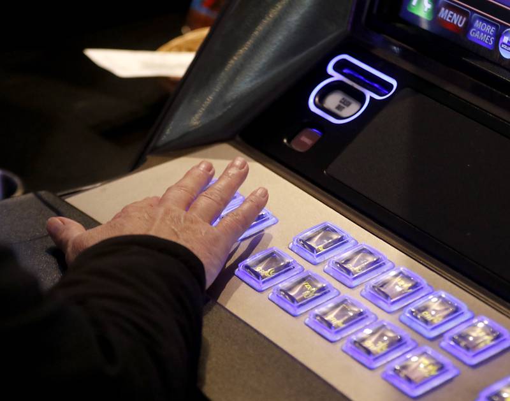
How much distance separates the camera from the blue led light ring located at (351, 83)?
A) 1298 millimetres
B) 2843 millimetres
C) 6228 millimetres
A
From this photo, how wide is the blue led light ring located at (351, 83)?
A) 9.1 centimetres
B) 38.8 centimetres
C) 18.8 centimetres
A
